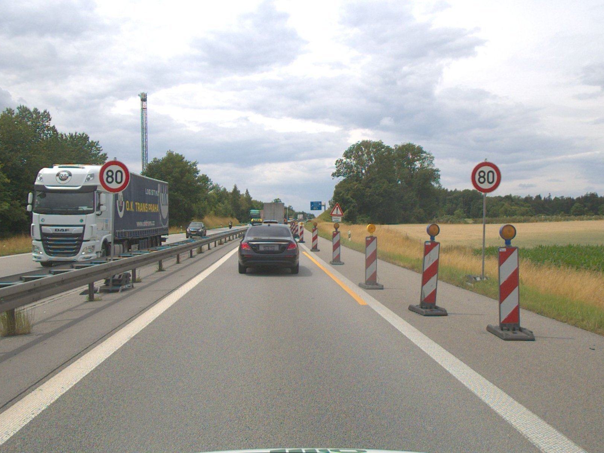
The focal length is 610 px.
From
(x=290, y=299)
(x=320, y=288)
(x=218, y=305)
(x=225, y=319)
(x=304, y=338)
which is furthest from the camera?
(x=320, y=288)

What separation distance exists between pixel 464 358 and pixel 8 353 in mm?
5493

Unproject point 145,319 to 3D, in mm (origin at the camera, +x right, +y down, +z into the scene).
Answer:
(-2426, 1380, 9384)

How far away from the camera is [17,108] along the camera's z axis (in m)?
78.4

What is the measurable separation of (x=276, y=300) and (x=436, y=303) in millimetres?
3107

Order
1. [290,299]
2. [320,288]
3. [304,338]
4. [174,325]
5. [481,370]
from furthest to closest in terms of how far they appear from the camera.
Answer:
[320,288] → [290,299] → [174,325] → [304,338] → [481,370]

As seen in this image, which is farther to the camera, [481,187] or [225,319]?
[481,187]

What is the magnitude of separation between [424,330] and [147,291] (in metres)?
7.42

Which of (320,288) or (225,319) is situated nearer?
(225,319)

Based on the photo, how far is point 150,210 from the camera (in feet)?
111

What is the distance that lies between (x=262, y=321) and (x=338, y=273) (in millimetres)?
9111

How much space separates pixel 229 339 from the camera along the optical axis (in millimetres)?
7899

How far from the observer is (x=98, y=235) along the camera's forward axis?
24298mm

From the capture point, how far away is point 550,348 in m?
7.64

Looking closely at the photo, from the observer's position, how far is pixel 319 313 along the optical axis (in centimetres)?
1061

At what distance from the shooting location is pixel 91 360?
261 inches

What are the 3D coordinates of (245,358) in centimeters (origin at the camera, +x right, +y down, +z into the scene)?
(-64, 141, 687)

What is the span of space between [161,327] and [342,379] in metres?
3.74

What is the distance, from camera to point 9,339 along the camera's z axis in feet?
28.4

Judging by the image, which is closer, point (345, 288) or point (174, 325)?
point (174, 325)

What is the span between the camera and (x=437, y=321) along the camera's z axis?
9657 millimetres

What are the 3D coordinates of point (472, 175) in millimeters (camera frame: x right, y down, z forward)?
(4162, -1185, 15037)

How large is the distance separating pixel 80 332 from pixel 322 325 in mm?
3493
